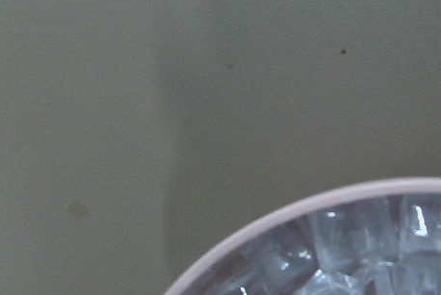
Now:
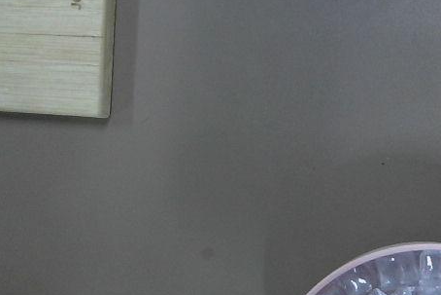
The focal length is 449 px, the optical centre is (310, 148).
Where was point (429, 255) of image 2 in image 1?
[418, 204]
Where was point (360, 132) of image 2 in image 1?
[303, 0]
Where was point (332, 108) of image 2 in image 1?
out of view
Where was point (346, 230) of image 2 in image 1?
[288, 165]
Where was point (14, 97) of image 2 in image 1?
out of view
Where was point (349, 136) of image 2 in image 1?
[284, 8]
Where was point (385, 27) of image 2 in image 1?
out of view
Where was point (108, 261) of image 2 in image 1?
out of view
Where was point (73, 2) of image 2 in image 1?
out of view
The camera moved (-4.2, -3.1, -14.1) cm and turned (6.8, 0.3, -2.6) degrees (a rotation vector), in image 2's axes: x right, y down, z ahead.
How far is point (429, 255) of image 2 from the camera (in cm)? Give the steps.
Same point in image 1: (418, 204)
Lens distortion: small
Without the rotation = (418, 204) rotated by (-6.8, -0.3, 2.6) degrees = (414, 264)
Disparity in x = 414 - 429 = -15 px
Pixels from centre = 414 - 310 = 104 px
Depth = (focal length × move right - pixels from centre × move ahead) / disparity = (449 × (-4.2) - 104 × (-14.1)) / (-15) = (-1885.8 - (-1466.4)) / (-15) = -419.4 / (-15) = 28.0 cm
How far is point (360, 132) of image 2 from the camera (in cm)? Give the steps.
Same point in image 1: (303, 0)
Lens distortion: small
Without the rotation = (303, 0) rotated by (-6.8, -0.3, 2.6) degrees = (306, 57)
Disparity in y = 57 - 132 = -75 px
Pixels from centre = 57 - 148 = -91 px
Depth = (focal length × move down - pixels from centre × move ahead) / disparity = (449 × (-3.1) - (-91) × (-14.1)) / (-75) = (-1391.9 - 1283.1) / (-75) = -2675 / (-75) = 35.7 cm
